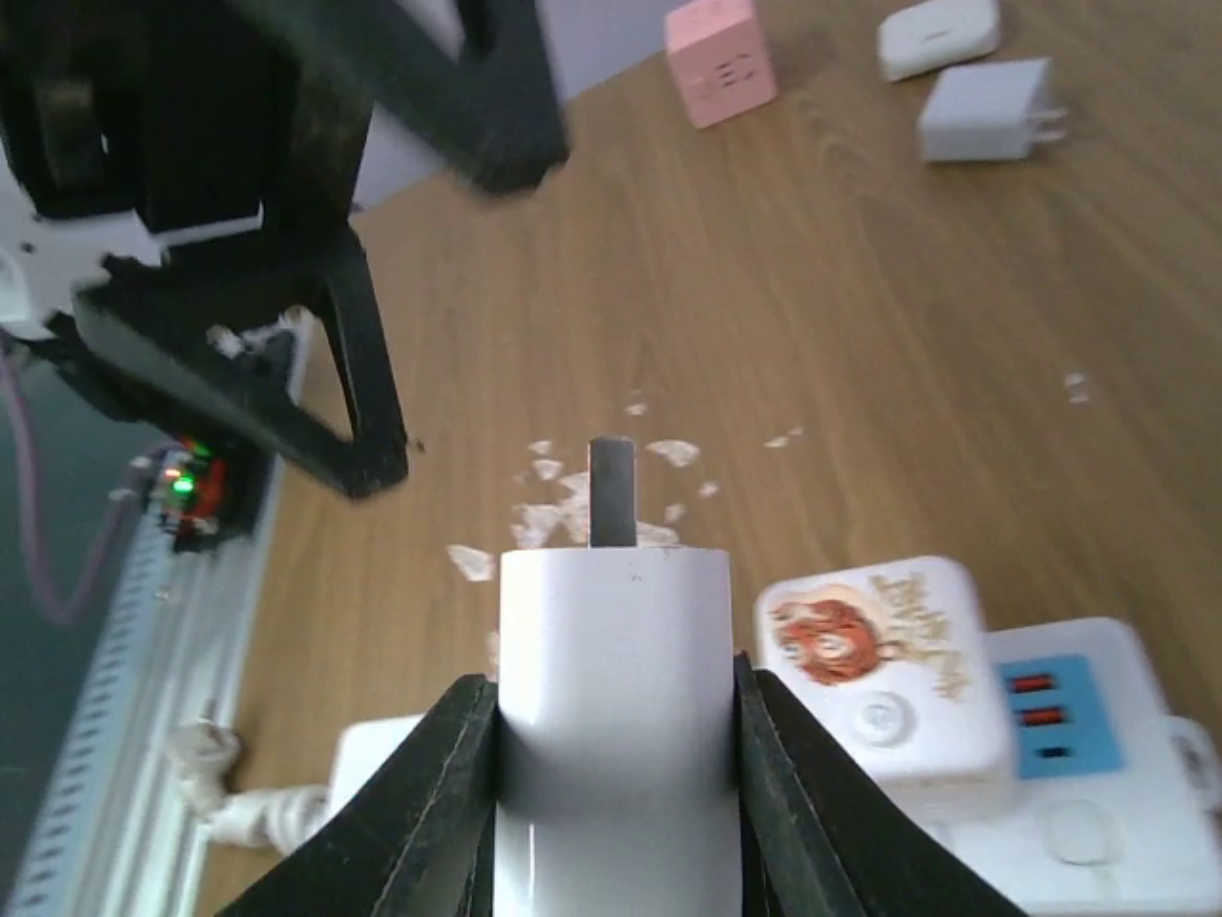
the white charger @ 986,113 width across (meters) = 0.068
the round power button @ 884,715 breadth (meters) = 0.013
distant one of the round power button @ 884,715, the white charger @ 986,113 = white charger
